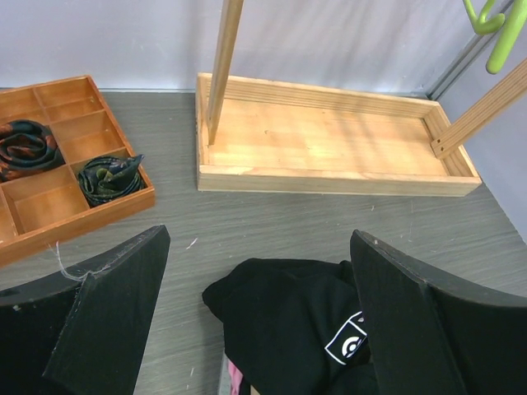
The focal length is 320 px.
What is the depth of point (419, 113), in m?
0.77
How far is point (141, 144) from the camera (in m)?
0.56
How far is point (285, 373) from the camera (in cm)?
27.0
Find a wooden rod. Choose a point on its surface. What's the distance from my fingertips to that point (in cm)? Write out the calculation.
Where the fingertips would meet: at (258, 235), depth ≈ 14.9 cm
Wooden rod: at (509, 90), depth ≈ 56.9 cm
Forward = object depth − fingertip depth = 56.9 − 14.9 = 42.0 cm
Right of the fingertips ≈ 44.1 cm
Down from the fingertips ≈ -21.1 cm
Total distance = √(forward² + right² + down²) = √(42.0² + 44.1² + (-21.1)²) = 64.5 cm
